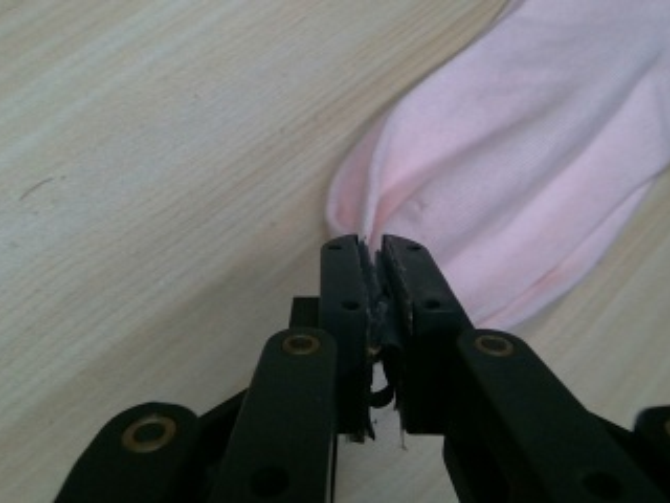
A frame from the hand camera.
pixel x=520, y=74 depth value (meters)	0.140
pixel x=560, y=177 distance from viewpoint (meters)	0.135
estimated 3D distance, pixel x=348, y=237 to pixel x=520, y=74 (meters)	0.085
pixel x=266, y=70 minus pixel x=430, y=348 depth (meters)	0.061
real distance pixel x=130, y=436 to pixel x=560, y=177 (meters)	0.130
